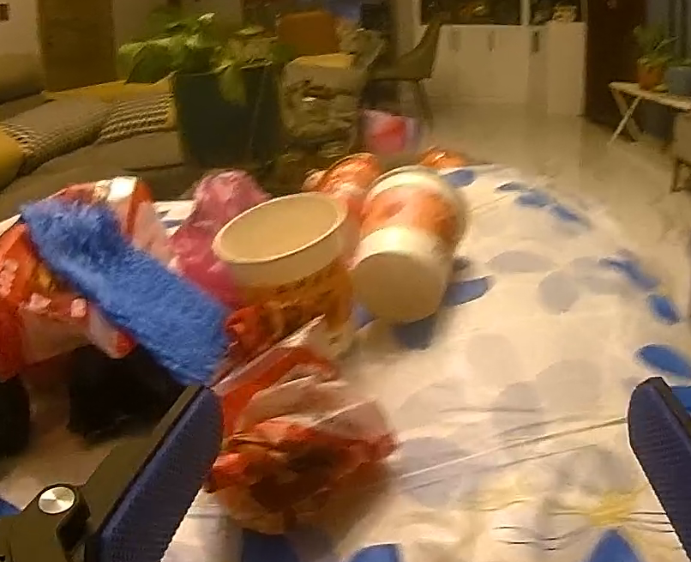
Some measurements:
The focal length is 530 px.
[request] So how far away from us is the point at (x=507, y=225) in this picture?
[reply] about 0.43 m
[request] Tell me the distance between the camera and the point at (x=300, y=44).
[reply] about 3.00 m
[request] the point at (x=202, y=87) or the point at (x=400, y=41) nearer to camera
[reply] the point at (x=202, y=87)
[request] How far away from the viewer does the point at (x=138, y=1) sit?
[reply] about 3.50 m
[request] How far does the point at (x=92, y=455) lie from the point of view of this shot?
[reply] about 0.25 m
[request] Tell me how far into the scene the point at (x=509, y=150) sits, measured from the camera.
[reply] about 3.02 m
